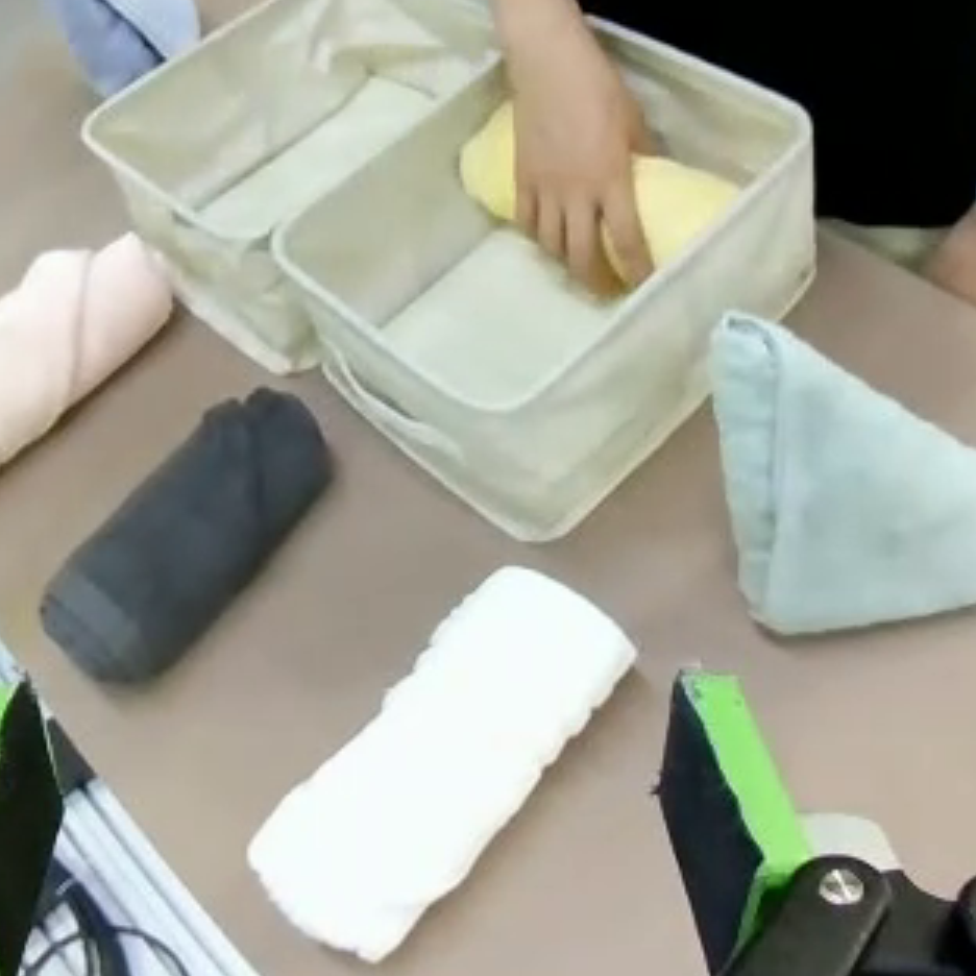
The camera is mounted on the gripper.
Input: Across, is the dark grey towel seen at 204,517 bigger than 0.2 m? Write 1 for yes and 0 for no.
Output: 0
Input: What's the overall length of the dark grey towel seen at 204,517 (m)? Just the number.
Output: 0.206
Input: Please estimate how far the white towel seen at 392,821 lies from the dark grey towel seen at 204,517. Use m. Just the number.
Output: 0.221
